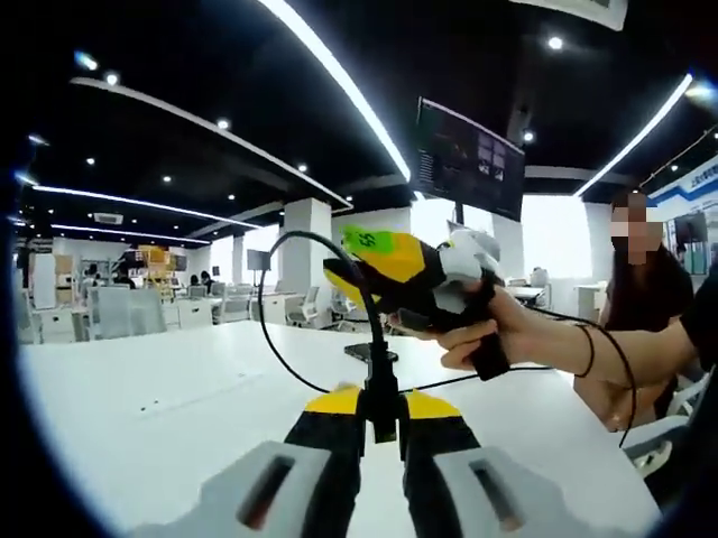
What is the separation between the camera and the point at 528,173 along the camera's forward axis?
134.96 inches

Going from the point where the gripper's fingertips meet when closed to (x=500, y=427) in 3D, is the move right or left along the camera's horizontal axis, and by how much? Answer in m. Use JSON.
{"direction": "right", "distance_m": 0.159}

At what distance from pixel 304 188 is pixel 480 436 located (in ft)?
16.202

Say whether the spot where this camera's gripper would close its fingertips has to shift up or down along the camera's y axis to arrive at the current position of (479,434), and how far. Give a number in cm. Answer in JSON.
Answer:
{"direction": "down", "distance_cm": 14.2}

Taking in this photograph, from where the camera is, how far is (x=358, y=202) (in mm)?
5231

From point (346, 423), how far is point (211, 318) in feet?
8.520

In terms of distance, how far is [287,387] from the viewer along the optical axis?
0.371 meters

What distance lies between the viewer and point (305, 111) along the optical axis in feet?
7.328

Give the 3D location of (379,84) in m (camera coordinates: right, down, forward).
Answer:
(0.020, -2.014, 1.874)

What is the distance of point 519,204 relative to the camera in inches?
35.76

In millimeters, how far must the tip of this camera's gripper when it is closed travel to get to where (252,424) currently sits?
249

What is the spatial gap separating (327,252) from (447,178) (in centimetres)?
421.8

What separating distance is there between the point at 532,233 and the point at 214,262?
812.2cm

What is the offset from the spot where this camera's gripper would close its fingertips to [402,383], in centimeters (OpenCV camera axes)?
(4.7, 14.6, 27.4)

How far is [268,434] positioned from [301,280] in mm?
4259

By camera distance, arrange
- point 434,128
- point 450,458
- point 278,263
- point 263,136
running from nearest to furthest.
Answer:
point 450,458 < point 434,128 < point 263,136 < point 278,263

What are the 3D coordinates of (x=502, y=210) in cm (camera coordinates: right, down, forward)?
(52.5, -28.1, 87.4)

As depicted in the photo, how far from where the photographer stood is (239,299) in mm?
2346

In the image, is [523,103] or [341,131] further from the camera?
[341,131]

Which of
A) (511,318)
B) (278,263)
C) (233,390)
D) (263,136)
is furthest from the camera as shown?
(278,263)

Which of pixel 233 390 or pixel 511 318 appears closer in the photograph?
pixel 511 318

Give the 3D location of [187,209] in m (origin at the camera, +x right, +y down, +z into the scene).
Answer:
(-4.607, -1.637, 4.173)

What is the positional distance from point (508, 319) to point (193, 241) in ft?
25.557

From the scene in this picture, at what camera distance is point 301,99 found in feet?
6.565

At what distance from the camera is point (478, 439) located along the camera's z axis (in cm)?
21.1

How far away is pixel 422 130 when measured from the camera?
671 millimetres

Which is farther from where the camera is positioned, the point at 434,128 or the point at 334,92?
the point at 334,92
